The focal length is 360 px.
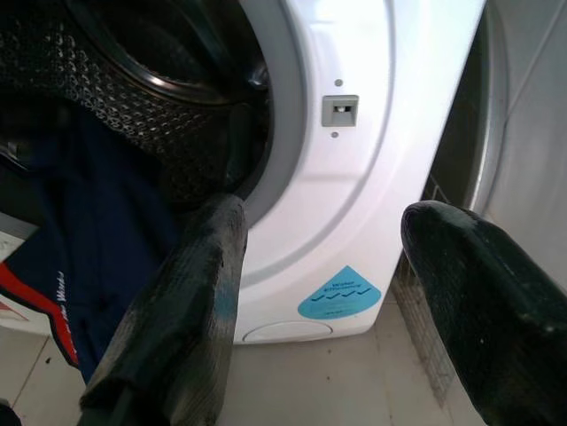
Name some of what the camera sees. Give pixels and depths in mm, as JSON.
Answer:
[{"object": "door latch socket", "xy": [340, 111], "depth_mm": 271}, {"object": "blue triangular sticker", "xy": [340, 294], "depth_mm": 447}]

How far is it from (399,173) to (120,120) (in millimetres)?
435

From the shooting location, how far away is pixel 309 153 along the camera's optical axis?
0.975 feet

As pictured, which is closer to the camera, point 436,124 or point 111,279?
point 436,124

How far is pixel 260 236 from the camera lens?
14.61 inches

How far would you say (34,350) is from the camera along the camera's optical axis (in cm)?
61.8

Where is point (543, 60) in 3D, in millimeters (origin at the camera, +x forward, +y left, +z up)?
(307, -228, 127)

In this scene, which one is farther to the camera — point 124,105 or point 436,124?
point 124,105

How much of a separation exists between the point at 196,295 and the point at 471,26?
0.257 meters

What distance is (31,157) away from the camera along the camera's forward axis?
416mm

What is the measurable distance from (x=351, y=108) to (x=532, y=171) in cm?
19.7

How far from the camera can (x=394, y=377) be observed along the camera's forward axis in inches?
22.81

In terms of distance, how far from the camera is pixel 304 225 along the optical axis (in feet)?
1.166

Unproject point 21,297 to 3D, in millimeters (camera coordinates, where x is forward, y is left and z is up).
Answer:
(374, 271, -94)

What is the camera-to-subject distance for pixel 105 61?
0.560 meters

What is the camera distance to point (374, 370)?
58.8cm

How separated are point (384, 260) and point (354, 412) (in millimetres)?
295

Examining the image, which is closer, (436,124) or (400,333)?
(436,124)
